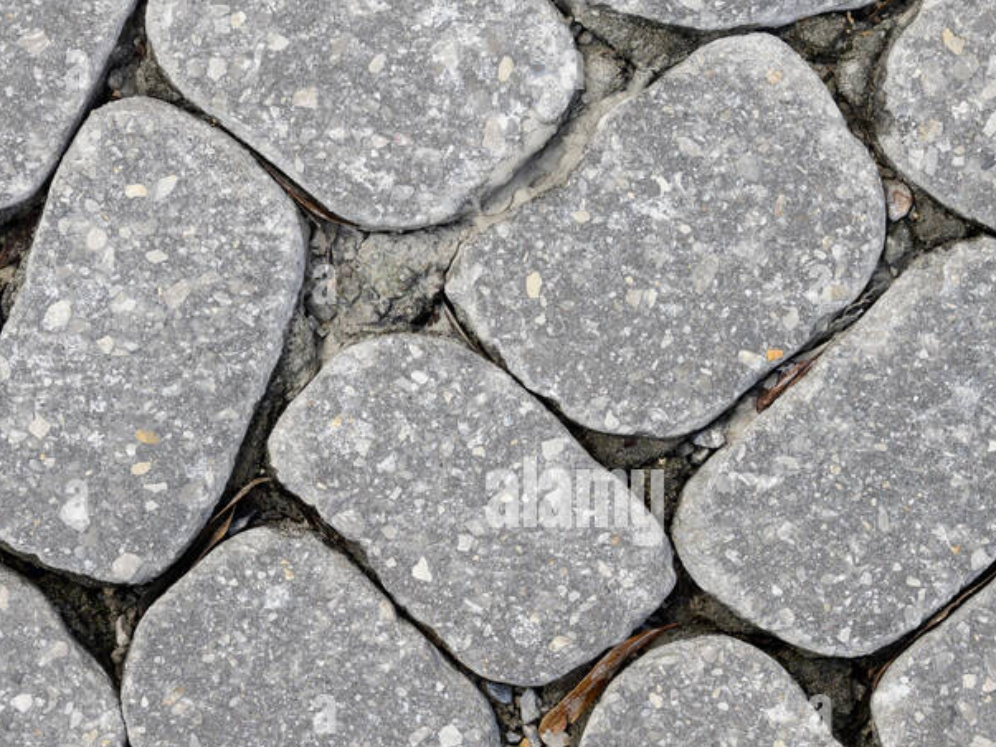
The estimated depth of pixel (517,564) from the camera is 50.9 centimetres.
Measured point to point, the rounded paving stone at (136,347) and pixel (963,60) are 30.8 centimetres apart.
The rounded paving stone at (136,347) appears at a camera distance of 50.3 centimetres.
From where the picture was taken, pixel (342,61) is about 50.0 centimetres away.
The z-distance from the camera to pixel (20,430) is 50.4 centimetres.
